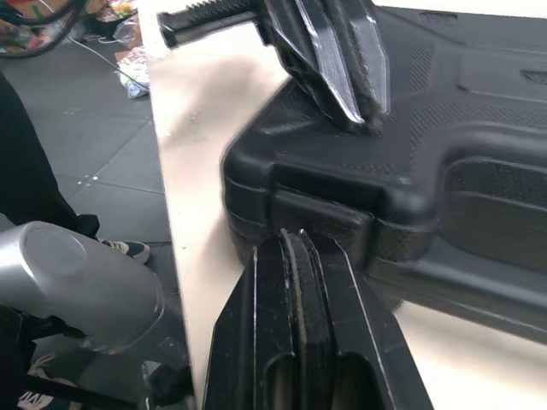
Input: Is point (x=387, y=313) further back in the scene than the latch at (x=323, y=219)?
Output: No
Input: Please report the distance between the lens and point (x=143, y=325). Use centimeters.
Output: 37.6
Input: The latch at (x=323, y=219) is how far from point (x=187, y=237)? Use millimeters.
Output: 81
